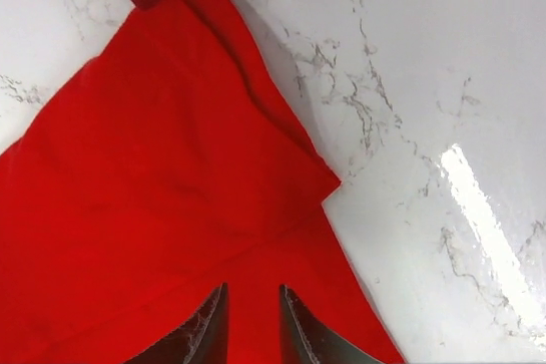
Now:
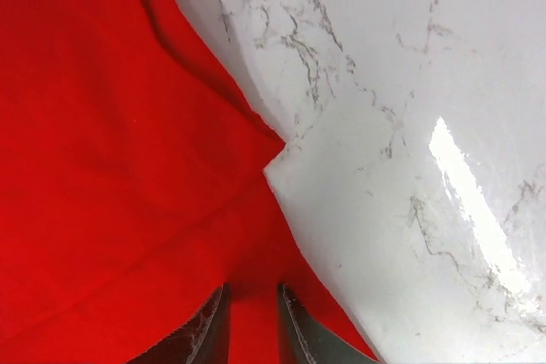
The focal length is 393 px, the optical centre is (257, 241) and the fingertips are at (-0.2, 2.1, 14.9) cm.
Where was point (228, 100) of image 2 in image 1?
[297, 143]
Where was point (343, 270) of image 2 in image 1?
[380, 285]
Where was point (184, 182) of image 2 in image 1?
[255, 207]
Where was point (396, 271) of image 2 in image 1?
[426, 289]
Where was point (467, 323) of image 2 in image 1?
[485, 336]
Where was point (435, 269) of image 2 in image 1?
[459, 288]
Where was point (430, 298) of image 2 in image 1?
[454, 313]
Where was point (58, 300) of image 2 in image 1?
[128, 301]
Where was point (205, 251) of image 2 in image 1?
[267, 266]
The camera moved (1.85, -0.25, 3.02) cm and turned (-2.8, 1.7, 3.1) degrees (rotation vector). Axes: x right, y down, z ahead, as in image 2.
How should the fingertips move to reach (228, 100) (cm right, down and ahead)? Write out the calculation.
Same point in image 1: (297, 143)
Lens distortion: small
Corrected for the turn = (297, 143) rotated by (2.8, -1.7, -3.1) degrees = (280, 121)
Shift in x = 280 − 228 = 52 px
Pixels from centre = 280 − 257 = 23 px
Depth = (focal length × move right − pixels from centre × move ahead) ÷ shift = (393 × 1.85 − 23 × 3.02) ÷ 52 = (727.05 − 69.46) ÷ 52 = 657.59 ÷ 52 = 12.6 cm
Right of the camera = (x − centre x) × depth ÷ focal length = (228 − 257) × 12.6 ÷ 393 = -0.9 cm
Down from the camera = (y − centre y) × depth ÷ focal length = (100 − 241) × 12.6 ÷ 393 = -4.5 cm
From the fingertips = (right, down, depth) − fingertips = (-0.9, -4.5, 12.6) − (-0.2, 2.1, 14.9) = (-0.7, -6.6, -2.3) cm
Would closing now pinch that exact spot? no
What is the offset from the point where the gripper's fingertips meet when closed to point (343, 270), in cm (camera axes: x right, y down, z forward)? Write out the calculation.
Same point in image 1: (380, 285)
Lens distortion: small
Corrected for the turn = (380, 285) rotated by (2.8, -1.7, -3.1) degrees = (369, 259)
Shift in x = 369 − 343 = 26 px
Pixels from centre = 369 − 257 = 112 px
Depth = (focal length × move right − pixels from centre × move ahead) ÷ shift = (393 × 1.85 − 112 × 3.02) ÷ 26 = (727.05 − 338.24) ÷ 26 = 388.81 ÷ 26 = 15.0 cm
Right of the camera = (x − centre x) × depth ÷ focal length = (343 − 257) × 15.0 ÷ 393 = 3.3 cm
Down from the camera = (y − centre y) × depth ÷ focal length = (270 − 241) × 15.0 ÷ 393 = 1.1 cm
From the fingertips = (right, down, depth) − fingertips = (3.3, 1.1, 15.0) − (-0.2, 2.1, 14.9) = (3.5, -1.0, 0.1) cm
Would closing now pinch that exact spot? maybe
